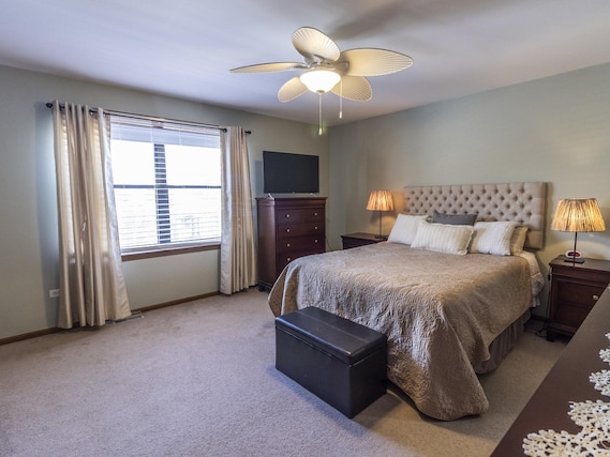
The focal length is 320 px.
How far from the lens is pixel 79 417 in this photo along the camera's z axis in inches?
83.0

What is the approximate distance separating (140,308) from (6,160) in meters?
1.95

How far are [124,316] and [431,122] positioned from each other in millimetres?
4342

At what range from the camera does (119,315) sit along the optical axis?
3623 mm

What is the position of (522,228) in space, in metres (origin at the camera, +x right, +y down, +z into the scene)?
(2.28, 0.00, 3.28)

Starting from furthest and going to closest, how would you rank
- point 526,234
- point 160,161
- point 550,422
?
point 160,161 > point 526,234 > point 550,422

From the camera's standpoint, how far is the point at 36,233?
129 inches

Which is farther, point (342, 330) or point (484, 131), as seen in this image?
point (484, 131)

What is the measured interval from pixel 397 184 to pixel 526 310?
229 centimetres

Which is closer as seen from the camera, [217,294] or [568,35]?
[568,35]

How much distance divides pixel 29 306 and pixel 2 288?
10.9 inches

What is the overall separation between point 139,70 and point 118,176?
3.98 feet

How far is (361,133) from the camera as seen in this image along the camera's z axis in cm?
507

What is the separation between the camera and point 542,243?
3.26 metres

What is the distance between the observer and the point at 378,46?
2548 mm

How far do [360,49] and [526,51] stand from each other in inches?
64.7

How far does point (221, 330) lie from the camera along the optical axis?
337cm

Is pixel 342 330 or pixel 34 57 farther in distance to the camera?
pixel 34 57

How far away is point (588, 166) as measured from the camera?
2.96 metres

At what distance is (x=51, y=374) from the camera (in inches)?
103

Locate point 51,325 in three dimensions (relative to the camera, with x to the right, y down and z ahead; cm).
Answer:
(-255, 99, 339)

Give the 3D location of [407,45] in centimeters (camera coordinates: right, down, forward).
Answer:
(81, -144, 251)

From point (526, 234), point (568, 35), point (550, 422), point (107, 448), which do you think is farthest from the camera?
point (526, 234)
